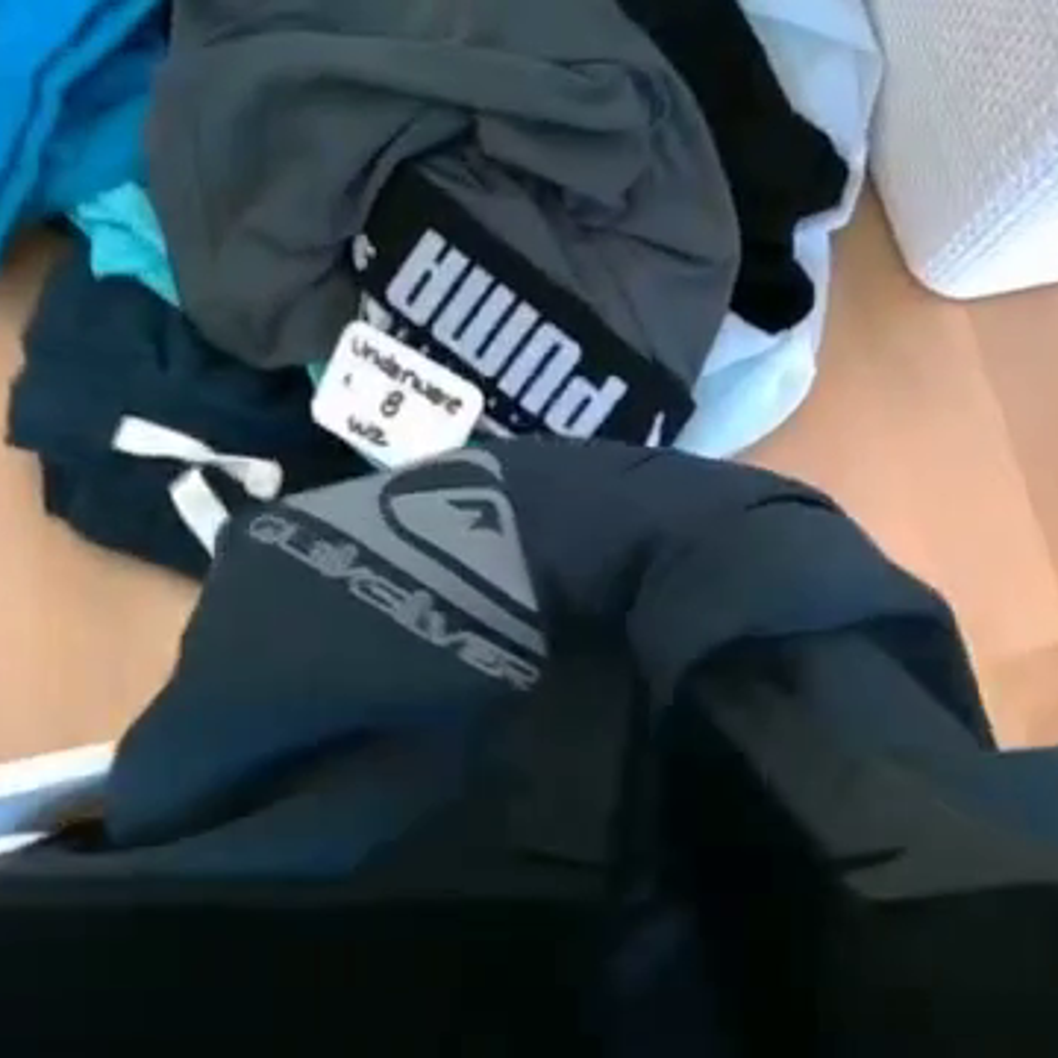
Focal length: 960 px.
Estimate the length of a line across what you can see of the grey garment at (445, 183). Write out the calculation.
True size ≈ 18.1 cm
Edges: (152, 171), (730, 195)
Size in pixels = sqrt((730 - 152)^2 + (195 - 171)^2) = 578 px
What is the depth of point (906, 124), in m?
0.338
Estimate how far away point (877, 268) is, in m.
0.392
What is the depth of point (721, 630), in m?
0.096
